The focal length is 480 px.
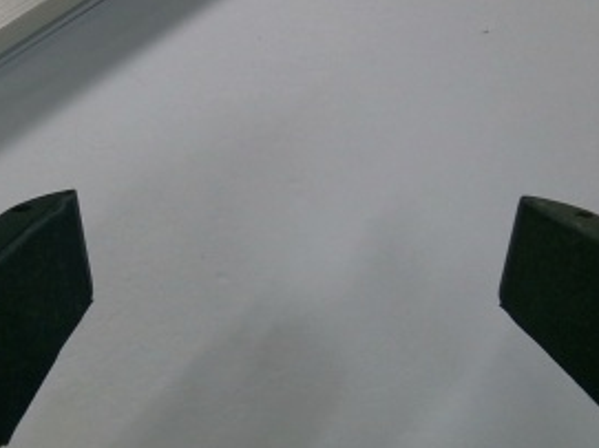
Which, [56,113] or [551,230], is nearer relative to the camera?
[551,230]

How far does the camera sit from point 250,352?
14.0 centimetres

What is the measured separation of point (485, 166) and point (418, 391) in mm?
83

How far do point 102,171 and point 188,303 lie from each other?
0.209 feet

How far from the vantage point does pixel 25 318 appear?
74 millimetres

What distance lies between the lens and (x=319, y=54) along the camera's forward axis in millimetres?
201

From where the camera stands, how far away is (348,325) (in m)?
0.144

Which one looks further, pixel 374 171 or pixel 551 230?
pixel 374 171

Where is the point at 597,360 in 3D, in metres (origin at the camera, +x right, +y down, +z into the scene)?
(0.048, 0.022, 0.080)

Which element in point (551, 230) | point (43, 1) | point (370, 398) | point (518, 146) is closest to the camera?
point (551, 230)

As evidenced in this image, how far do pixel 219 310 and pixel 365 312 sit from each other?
0.044 meters

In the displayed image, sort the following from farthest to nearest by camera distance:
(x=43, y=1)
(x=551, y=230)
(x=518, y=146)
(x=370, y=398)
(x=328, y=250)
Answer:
(x=43, y=1) > (x=518, y=146) > (x=328, y=250) > (x=370, y=398) > (x=551, y=230)

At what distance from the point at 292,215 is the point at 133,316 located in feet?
0.200

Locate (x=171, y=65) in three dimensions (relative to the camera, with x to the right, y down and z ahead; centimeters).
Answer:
(-5.4, -6.7, 19.9)

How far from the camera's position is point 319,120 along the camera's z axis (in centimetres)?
18.3

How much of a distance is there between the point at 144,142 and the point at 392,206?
3.71 inches

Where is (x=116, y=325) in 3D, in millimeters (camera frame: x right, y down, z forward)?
(-56, 31, 143)

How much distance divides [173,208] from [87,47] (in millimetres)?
97

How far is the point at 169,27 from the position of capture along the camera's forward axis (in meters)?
0.210

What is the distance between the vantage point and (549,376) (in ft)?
0.450

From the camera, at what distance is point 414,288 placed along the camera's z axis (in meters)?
0.150

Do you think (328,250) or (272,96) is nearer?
(328,250)

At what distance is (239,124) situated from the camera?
182 millimetres
